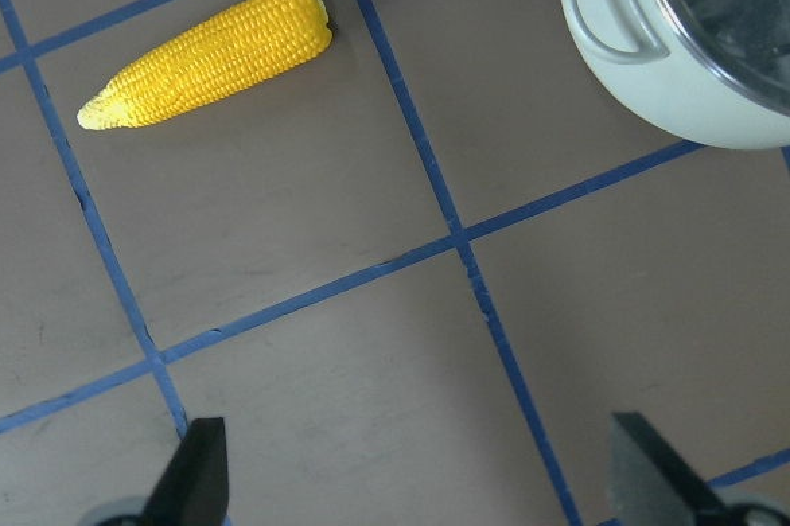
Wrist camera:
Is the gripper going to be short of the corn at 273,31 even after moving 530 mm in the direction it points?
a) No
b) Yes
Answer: a) No
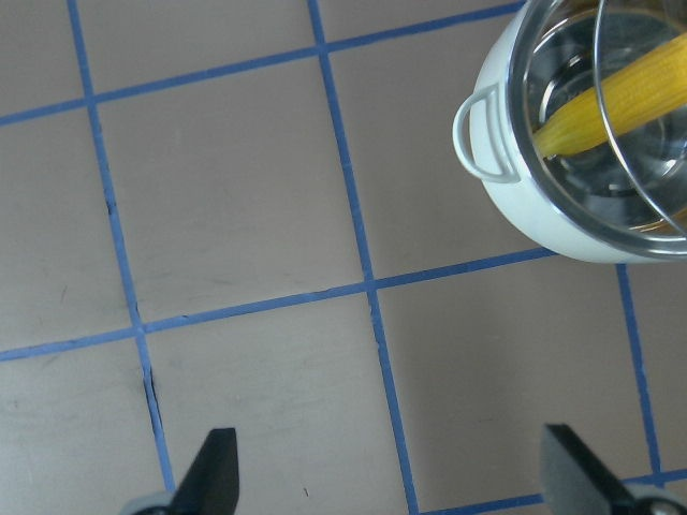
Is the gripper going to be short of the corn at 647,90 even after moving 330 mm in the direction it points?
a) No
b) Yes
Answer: a) No
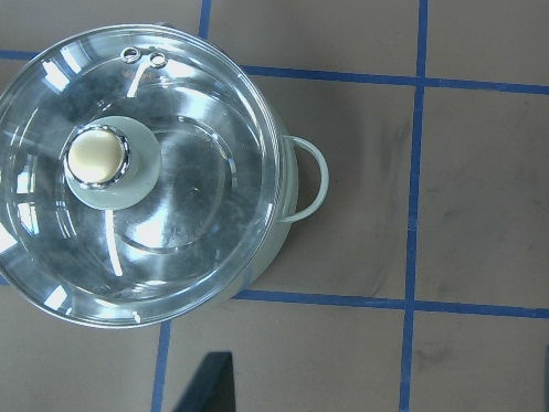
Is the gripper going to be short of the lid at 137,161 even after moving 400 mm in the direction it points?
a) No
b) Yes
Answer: a) No
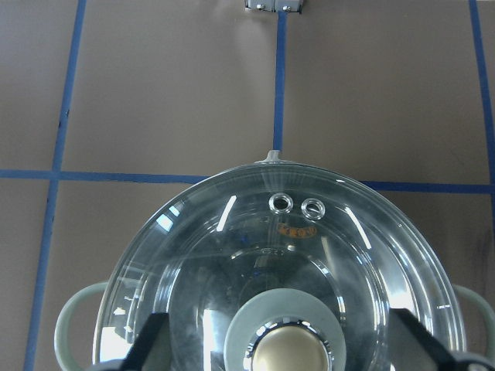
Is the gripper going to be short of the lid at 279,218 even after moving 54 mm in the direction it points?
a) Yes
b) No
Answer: a) Yes
